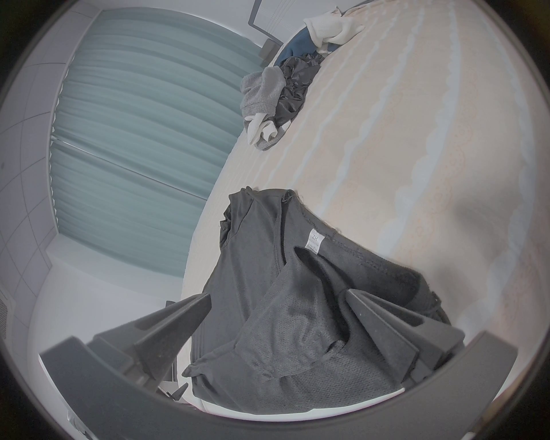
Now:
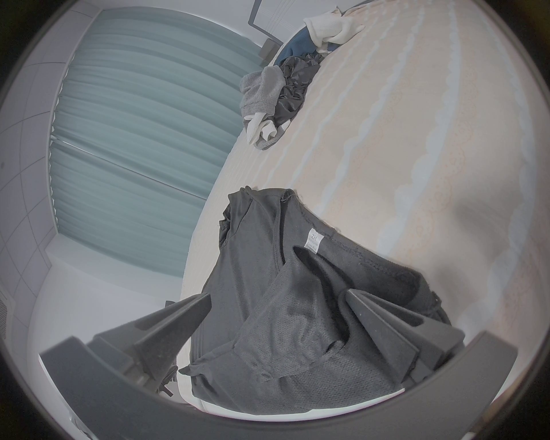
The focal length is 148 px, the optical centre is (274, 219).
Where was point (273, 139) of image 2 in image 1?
[274, 140]
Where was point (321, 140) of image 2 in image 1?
[322, 141]
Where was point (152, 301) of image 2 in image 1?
[153, 301]
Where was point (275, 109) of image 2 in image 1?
[275, 110]
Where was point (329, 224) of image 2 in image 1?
[330, 224]
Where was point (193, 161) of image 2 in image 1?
[194, 162]
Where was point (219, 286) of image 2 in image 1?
[220, 286]
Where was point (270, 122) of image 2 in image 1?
[270, 123]
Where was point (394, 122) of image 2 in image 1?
[394, 123]
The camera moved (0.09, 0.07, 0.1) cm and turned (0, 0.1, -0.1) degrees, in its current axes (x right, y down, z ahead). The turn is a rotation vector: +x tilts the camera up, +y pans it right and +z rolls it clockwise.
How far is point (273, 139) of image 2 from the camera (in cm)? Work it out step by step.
Match in image 1: (274, 140)
Lens distortion: too large to triangulate
Estimated depth: about 32.0 cm
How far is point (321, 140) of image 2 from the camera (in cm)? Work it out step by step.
Match in image 1: (322, 141)
Lens distortion: too large to triangulate
Estimated depth: about 18.6 cm
